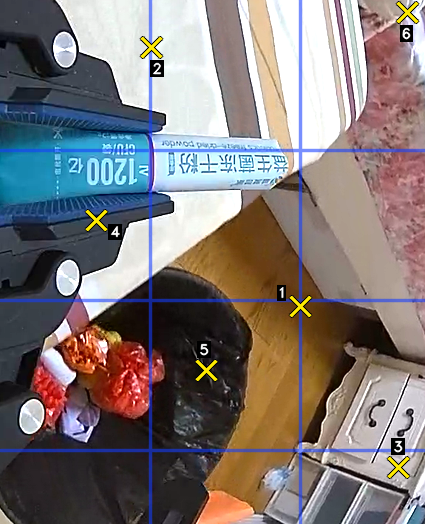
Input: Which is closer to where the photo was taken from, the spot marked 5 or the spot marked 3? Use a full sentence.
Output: Between the spot marked 3 and the spot marked 5, the nearer to the camera turns out to be the spot marked 5.
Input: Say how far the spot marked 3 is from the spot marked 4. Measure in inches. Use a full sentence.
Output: Between the spot marked 3 and the spot marked 4, the distance is 71.4 inches.
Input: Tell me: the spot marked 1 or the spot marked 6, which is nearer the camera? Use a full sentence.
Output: When the spot marked 1 and the spot marked 6 are compared by distance to the camera, the closer is the spot marked 6.
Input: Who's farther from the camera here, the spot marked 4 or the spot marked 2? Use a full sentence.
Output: Between the spot marked 4 and the spot marked 2, the one lying at greater depth is the spot marked 2.
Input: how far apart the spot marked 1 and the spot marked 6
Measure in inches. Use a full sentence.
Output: From the spot marked 1 to the spot marked 6 it is 48.4 inches.
